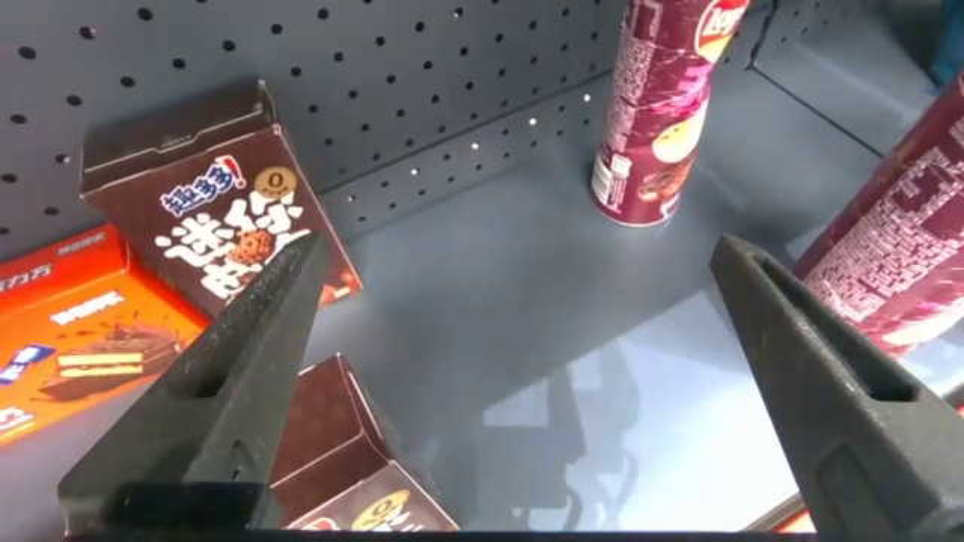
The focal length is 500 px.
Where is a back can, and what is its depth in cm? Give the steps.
Position in the image: (655, 121)
Opposite edges: (614, 87), (703, 119)
Size in pixels = √((703 - 614)² + (119 - 87)²) = 95 px
True size ≈ 5.5 cm
Distance = focal length × true size / size in pixels = 500 × 5.5 / 95 = 28.9 cm
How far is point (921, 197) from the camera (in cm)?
19.8
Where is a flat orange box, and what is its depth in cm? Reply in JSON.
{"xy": [76, 331], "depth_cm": 26.9}
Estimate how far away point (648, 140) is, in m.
0.29
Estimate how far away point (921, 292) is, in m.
0.22
